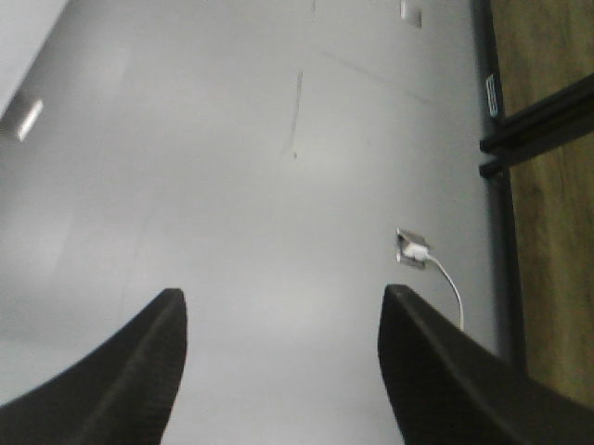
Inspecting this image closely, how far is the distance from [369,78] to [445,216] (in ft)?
1.781

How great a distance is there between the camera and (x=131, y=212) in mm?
1118

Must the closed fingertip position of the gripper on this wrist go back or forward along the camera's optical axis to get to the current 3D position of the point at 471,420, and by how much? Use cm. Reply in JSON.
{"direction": "back", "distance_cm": 4.9}

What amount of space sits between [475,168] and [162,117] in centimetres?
115.8

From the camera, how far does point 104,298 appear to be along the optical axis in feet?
3.330

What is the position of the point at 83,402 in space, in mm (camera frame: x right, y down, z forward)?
(-29, 29, 67)

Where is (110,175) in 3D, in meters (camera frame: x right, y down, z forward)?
(-0.431, -0.065, 1.130)

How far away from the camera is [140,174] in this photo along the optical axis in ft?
3.815

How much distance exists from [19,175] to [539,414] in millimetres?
1177

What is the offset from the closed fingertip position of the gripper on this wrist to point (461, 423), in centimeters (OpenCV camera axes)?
(2.8, 0.6, -4.5)

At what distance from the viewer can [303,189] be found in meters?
1.365

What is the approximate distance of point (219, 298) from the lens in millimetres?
1134

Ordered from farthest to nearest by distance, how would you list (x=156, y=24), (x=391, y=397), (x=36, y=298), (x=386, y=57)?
(x=386, y=57)
(x=156, y=24)
(x=36, y=298)
(x=391, y=397)

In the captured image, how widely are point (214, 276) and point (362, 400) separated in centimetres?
51.5

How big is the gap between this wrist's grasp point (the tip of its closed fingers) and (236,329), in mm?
1050

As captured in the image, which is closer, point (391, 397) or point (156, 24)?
point (391, 397)

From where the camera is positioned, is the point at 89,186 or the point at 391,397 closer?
the point at 391,397

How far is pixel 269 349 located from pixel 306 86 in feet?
2.659

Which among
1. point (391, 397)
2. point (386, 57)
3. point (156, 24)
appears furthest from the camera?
point (386, 57)

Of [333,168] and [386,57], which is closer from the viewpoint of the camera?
[333,168]

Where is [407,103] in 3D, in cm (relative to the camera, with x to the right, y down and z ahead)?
(45.1, -36.7, 169.8)

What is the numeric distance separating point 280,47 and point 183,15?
32.0 centimetres

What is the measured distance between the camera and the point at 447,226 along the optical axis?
1572mm

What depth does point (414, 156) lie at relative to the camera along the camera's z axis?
160.8 cm

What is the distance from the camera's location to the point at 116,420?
0.069 metres

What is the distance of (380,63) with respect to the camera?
170.0 centimetres

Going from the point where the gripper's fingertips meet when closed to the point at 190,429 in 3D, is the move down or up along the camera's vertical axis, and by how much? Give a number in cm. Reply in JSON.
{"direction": "down", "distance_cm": 46.9}
